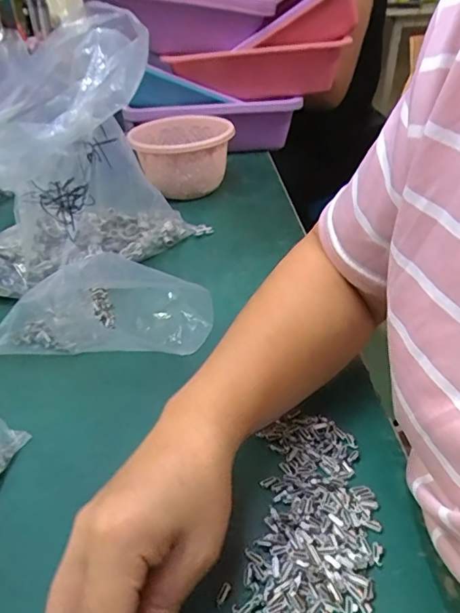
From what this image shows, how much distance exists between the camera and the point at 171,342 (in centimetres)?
41.1

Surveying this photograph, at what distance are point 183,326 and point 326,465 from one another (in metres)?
0.162

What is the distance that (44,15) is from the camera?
1141 mm

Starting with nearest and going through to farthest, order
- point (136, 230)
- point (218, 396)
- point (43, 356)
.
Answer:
point (218, 396)
point (43, 356)
point (136, 230)

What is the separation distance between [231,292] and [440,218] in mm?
290

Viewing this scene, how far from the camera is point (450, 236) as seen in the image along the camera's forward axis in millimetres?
226

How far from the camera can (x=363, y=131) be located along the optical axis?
1.146 metres

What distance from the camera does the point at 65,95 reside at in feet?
1.263

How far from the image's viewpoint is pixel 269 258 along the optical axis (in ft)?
1.799

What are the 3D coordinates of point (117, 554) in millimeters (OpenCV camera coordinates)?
(-48, 106, 207)

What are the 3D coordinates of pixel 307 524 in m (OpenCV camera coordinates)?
(0.046, 0.130, 0.290)

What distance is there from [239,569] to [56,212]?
0.356 m

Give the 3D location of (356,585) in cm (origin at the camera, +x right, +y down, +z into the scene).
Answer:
(6.8, 15.1, 26.1)

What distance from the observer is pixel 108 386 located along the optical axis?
0.400 meters

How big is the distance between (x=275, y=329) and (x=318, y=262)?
0.063 metres

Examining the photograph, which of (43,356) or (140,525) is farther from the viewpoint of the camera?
(43,356)

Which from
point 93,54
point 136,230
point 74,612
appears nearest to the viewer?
point 74,612

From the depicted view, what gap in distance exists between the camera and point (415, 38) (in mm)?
1974

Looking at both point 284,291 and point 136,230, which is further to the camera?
point 136,230

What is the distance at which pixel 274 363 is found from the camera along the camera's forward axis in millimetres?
297

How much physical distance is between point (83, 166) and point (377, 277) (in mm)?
287

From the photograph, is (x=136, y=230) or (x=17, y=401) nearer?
(x=17, y=401)

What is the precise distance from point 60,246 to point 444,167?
42.4cm
